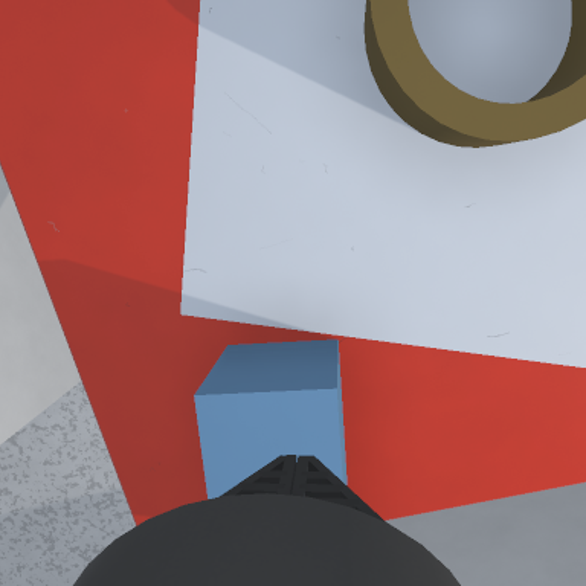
Input: How far do I shift left or right to line up with the roll of tape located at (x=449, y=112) in inches? Roughly is fine.
Output: right 2 inches
Input: Robot, how far forward along the gripper's axis is the roll of tape from your fingertips in inches? Roughly is fine.
Output: 2 inches
Input: Along the hand's own axes, what displacement gets it to pixel (x=112, y=186) in inches? Roughly is fine.
Output: left 4 inches; up 3 inches; forward 4 inches
Input: Follow the gripper's pointing line: does it get within 1 inch of pixel (x=414, y=254)?
Output: no
Input: what's the forward distance to pixel (x=414, y=254) from the fingertips along the approach axis
I need it in inches. Roughly is fine.
Output: 4 inches
Input: Which way should the end effector shift to line up with the block, left or right?
Output: left
